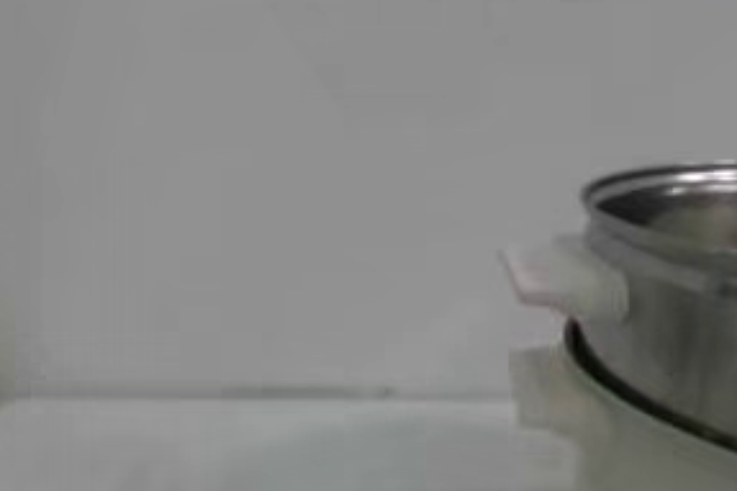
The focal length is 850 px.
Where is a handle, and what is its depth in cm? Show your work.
Pixel: (563, 278)
Opposite edges: (509, 277), (622, 277)
Apparent size = 622 − 509 = 113 px
Actual size ≈ 4.6 cm
Depth = focal length × actual size ÷ apparent size = 850 × 4.6 ÷ 113 = 34.6 cm
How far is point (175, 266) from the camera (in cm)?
69.3
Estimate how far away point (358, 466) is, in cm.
60.2
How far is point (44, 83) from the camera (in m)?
0.651
